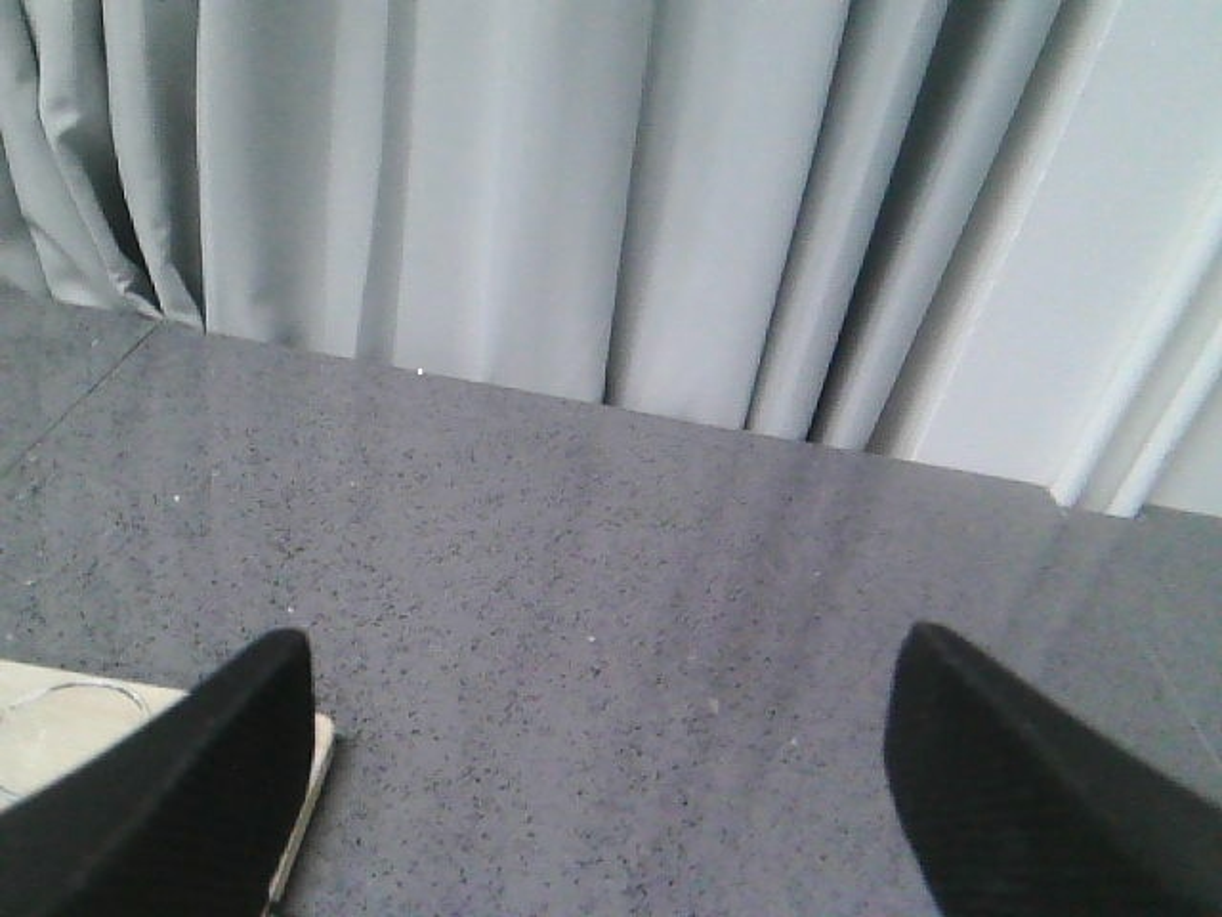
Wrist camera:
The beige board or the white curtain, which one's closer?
the beige board
